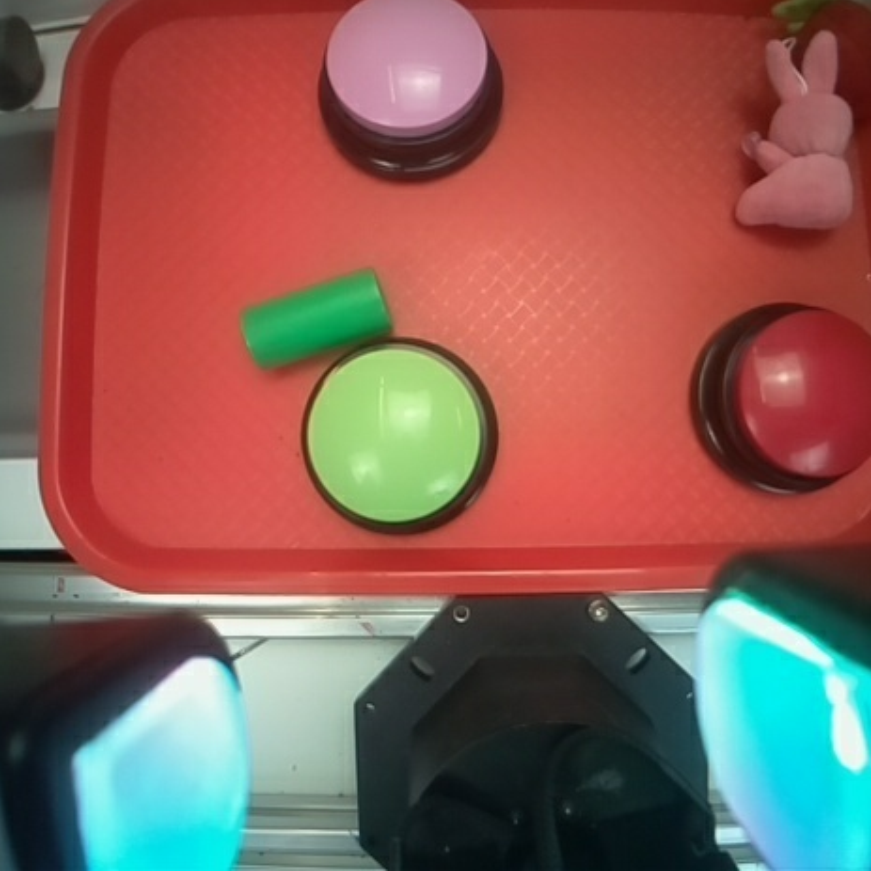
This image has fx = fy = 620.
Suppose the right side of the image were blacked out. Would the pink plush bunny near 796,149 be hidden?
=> Yes.
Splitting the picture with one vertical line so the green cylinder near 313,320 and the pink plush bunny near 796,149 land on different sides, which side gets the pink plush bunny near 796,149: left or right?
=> Right.
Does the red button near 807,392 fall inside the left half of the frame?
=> No.
